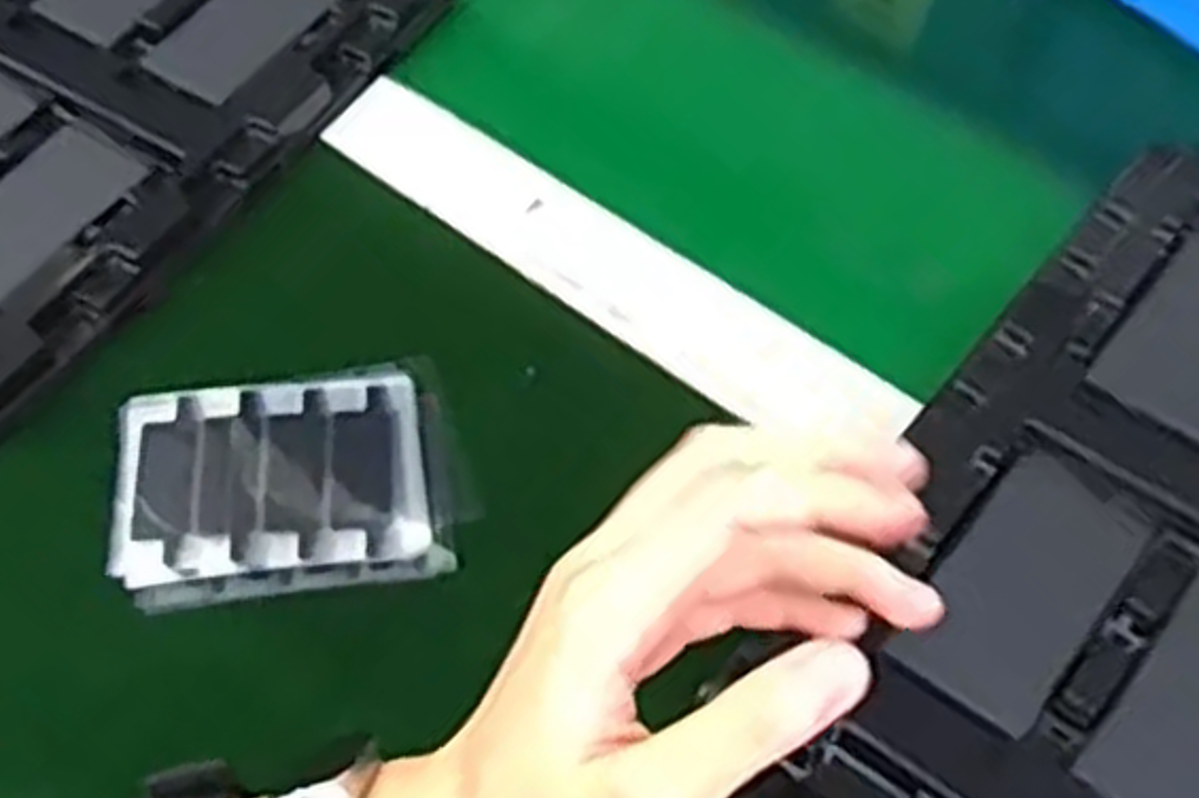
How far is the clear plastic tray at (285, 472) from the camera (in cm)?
48.3
